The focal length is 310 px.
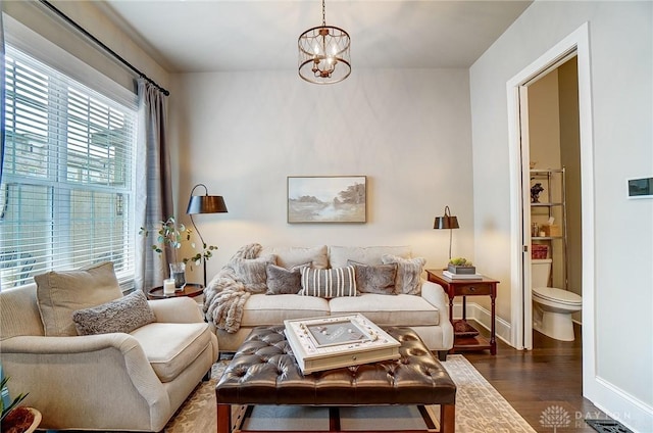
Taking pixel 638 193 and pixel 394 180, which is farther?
pixel 394 180

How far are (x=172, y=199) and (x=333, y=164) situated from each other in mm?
1907

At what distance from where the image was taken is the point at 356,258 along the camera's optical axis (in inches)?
128

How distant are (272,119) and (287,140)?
0.97 ft

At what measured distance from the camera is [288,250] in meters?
3.33

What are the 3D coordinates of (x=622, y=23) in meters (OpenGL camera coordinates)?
(1.74, 1.13, -1.82)

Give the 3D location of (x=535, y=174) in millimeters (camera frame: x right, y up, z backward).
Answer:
(2440, 495, -3627)

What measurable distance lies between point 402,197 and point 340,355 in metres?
2.46

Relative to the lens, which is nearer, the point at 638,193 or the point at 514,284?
the point at 638,193

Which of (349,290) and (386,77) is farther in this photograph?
(386,77)

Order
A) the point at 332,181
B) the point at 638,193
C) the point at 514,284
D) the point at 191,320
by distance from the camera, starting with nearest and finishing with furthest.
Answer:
the point at 638,193 → the point at 191,320 → the point at 514,284 → the point at 332,181

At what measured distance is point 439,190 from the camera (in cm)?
368

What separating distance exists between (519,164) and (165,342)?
3.18 m

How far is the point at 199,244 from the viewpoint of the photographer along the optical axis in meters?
3.73

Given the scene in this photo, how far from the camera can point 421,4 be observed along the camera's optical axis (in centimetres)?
254

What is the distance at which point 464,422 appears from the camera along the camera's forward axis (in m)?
1.84

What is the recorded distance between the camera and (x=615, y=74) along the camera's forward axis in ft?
6.14

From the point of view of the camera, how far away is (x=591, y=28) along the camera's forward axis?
2033 mm

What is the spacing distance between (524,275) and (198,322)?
2.86 m

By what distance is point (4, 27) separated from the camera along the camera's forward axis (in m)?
1.87

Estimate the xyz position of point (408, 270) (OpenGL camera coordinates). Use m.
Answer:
(0.80, -0.52, -3.03)

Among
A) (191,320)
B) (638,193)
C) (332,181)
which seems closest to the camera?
(638,193)

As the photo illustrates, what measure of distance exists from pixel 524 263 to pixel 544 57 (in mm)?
1749
